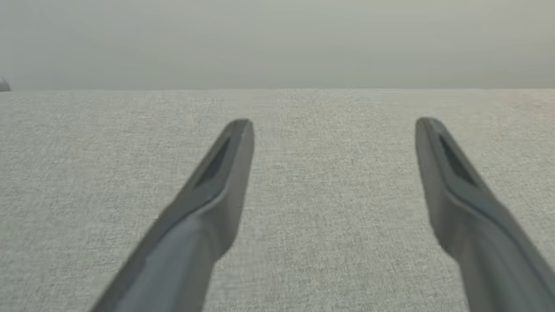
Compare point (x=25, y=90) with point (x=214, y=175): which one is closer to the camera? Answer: point (x=214, y=175)
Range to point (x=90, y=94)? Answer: 0.417 meters
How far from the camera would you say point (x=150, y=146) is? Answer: 0.335 meters
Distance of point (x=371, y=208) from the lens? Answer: 0.285 meters
